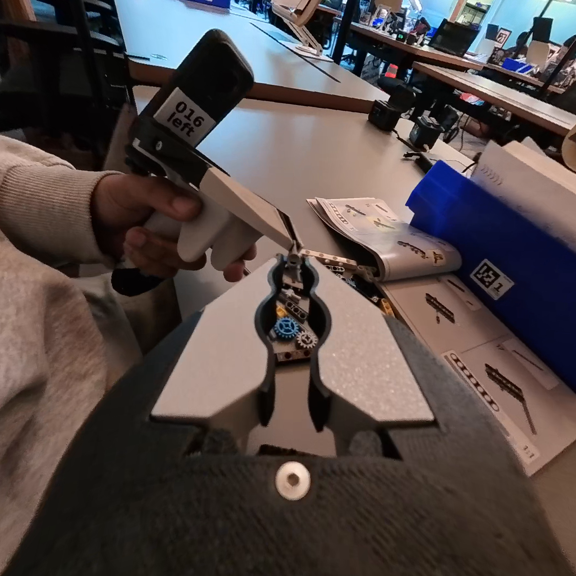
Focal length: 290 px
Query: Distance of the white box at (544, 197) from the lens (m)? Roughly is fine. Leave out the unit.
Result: 0.25
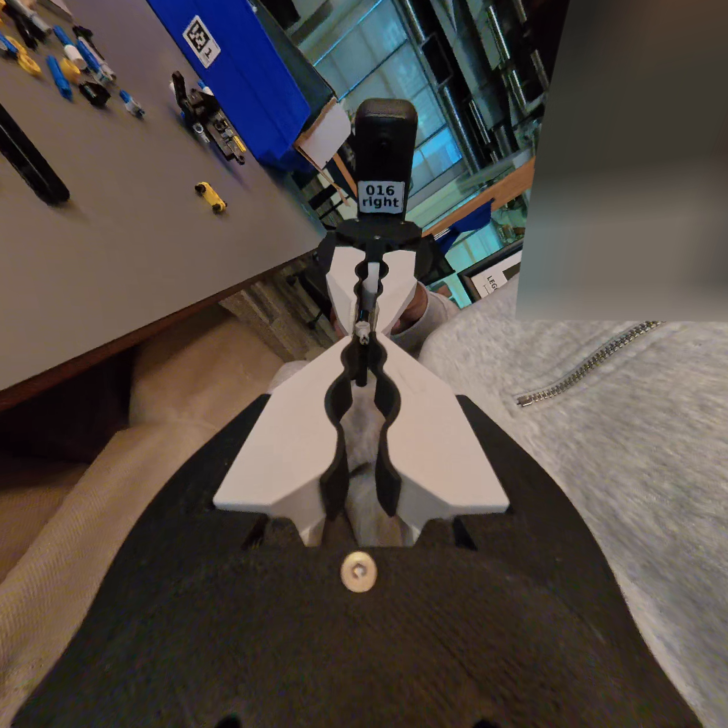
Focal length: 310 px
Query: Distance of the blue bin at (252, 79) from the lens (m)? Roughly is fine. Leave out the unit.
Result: 0.40
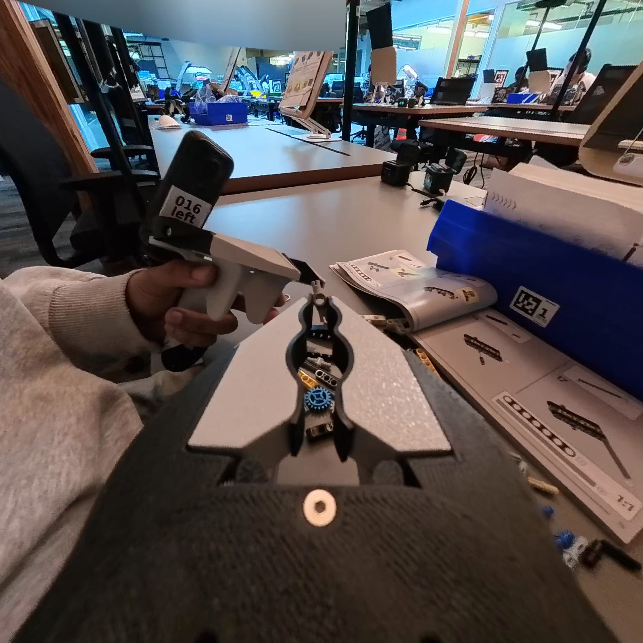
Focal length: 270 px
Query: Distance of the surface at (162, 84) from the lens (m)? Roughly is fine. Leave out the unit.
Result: 4.27
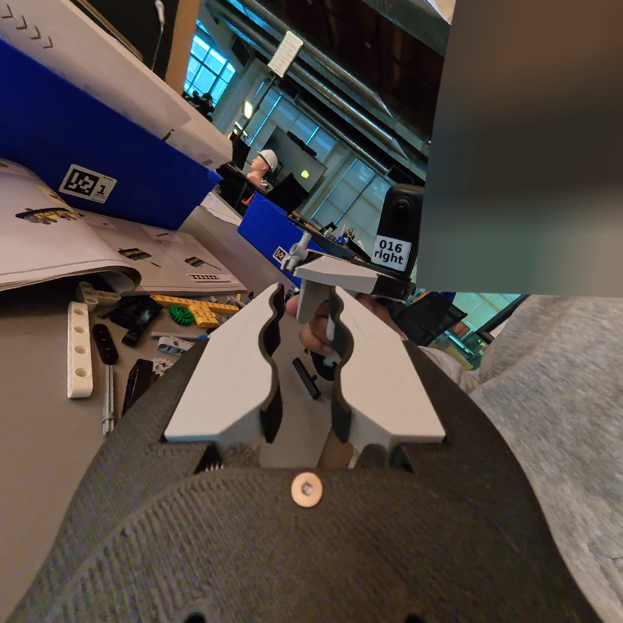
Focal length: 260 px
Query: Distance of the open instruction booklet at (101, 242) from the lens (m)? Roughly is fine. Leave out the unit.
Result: 0.19
